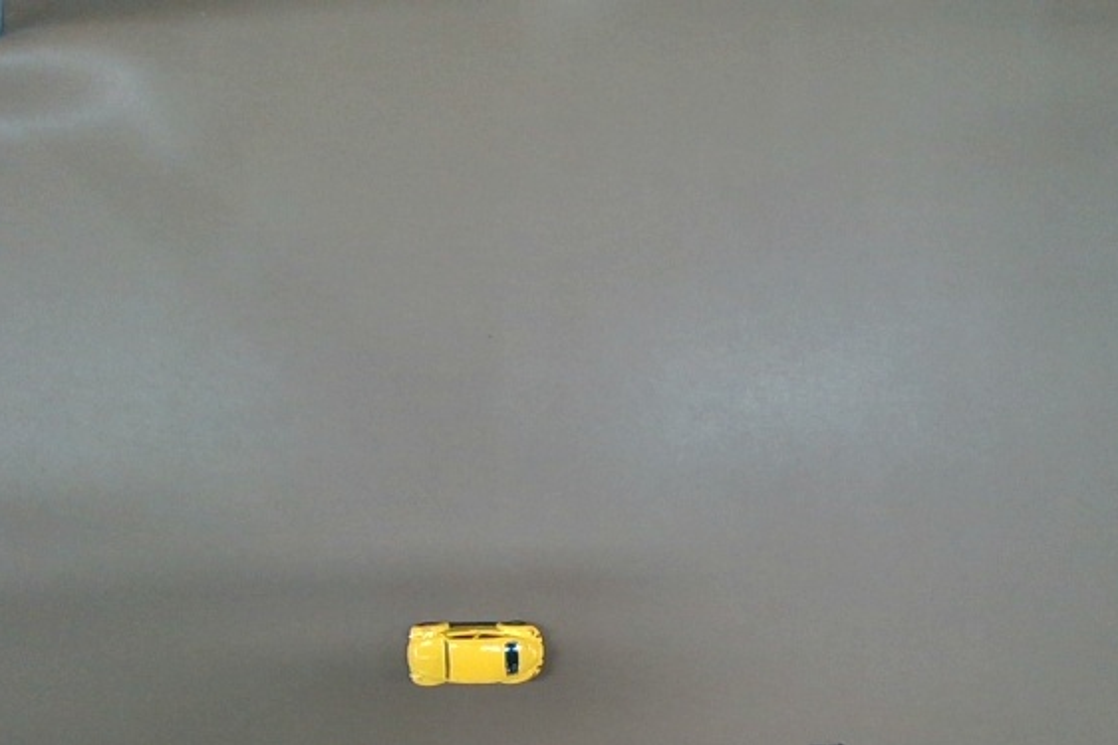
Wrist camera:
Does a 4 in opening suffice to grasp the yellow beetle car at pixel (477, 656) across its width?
yep
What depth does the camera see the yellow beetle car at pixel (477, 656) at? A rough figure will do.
Around 58 cm.
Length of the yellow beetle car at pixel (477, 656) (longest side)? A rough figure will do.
Maybe 11 cm.
